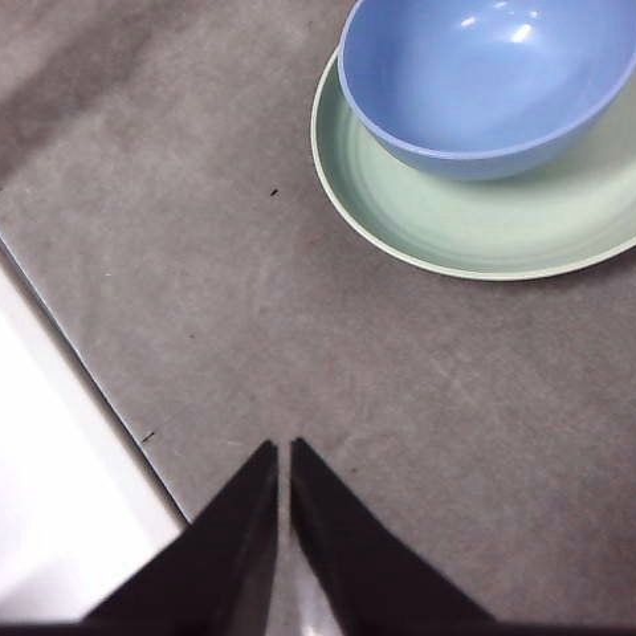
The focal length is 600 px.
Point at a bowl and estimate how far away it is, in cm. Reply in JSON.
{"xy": [492, 82], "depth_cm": 31.9}
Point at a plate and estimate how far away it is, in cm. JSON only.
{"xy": [469, 225], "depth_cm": 31.1}
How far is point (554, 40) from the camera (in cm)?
30.6
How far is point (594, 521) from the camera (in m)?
0.25
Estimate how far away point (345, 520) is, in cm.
8.8
